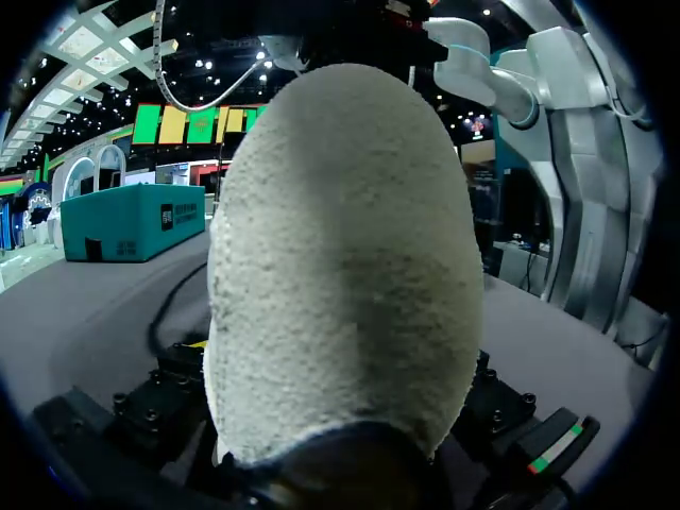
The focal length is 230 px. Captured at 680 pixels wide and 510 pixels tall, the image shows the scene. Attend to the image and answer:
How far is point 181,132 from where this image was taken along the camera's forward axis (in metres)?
3.87

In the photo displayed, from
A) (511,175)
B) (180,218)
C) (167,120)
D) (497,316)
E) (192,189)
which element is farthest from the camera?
(167,120)

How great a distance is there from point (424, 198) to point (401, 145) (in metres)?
0.01

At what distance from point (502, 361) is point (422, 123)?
0.18 metres

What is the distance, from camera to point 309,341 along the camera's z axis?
40mm

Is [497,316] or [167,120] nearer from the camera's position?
[497,316]

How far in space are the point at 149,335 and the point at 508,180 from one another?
1509 millimetres

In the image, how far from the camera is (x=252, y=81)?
3864 mm

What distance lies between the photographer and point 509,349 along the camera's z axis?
0.14 metres

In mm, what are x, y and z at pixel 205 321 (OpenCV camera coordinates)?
(-113, 59, 171)

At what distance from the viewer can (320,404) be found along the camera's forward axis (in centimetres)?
3.8

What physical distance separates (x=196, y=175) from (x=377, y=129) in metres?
5.63

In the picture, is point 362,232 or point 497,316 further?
point 497,316

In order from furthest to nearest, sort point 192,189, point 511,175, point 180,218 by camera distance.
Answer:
point 511,175, point 192,189, point 180,218

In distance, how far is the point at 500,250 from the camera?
958 mm

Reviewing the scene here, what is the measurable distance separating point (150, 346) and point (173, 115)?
20.243ft

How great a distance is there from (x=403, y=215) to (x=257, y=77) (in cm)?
590.4

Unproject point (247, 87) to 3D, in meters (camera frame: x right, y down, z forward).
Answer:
(-2.001, -3.891, 3.904)

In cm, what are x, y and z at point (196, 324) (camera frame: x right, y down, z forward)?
(-11.8, 6.1, 16.2)

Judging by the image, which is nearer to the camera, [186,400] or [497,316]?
[186,400]

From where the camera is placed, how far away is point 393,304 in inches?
1.66

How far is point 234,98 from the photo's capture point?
12.932ft

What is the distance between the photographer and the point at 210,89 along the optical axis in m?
3.66
